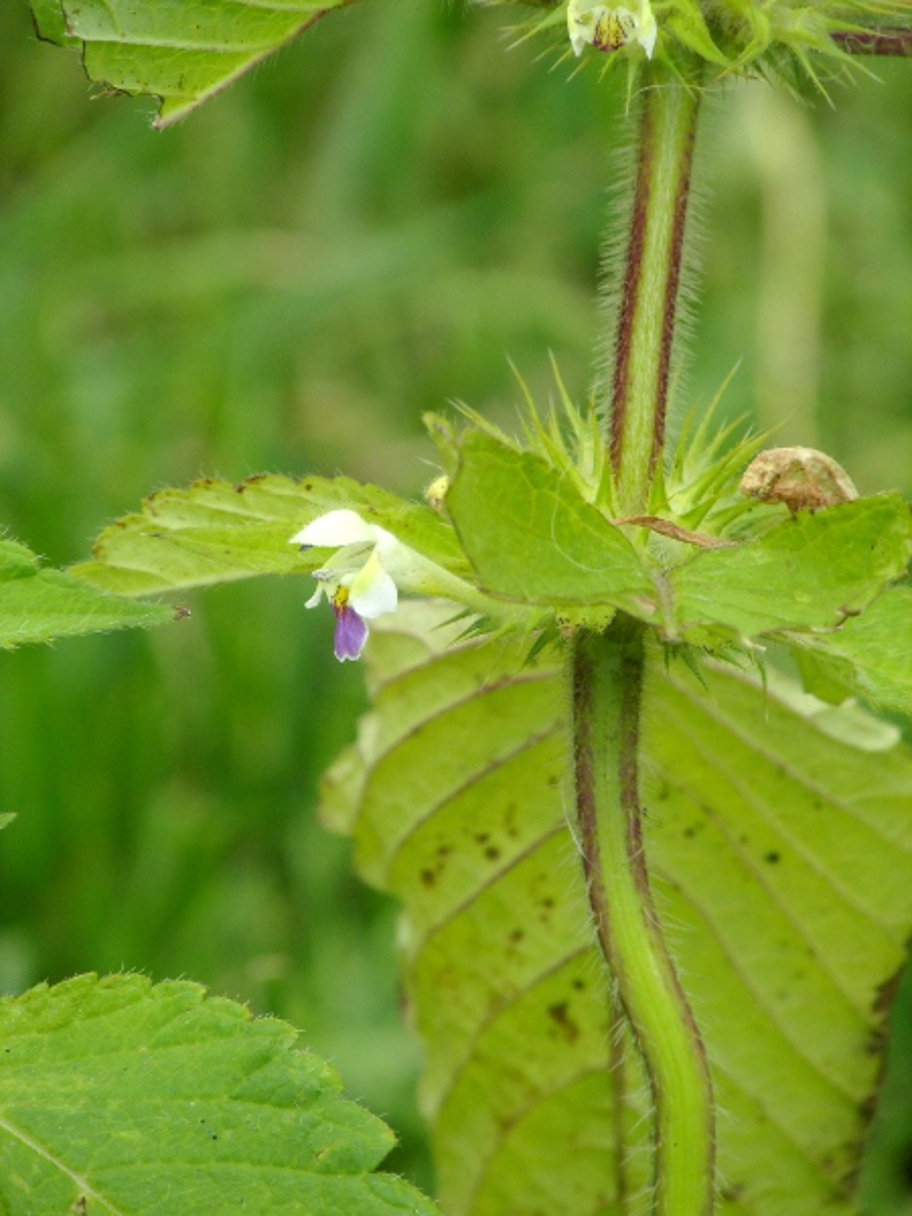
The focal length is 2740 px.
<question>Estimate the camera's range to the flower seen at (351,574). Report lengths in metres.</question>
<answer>Approx. 0.449 metres.</answer>
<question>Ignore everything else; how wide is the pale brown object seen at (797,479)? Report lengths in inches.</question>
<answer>Approx. 0.4 inches.</answer>
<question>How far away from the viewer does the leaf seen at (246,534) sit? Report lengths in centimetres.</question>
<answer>Approx. 44.8 centimetres.</answer>
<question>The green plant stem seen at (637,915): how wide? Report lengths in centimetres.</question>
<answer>Approx. 0.9 centimetres.</answer>
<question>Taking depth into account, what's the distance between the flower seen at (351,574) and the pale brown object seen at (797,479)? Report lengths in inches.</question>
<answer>Approx. 2.9 inches.</answer>
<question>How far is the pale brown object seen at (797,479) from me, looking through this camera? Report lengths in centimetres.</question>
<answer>Approx. 44.8 centimetres.</answer>
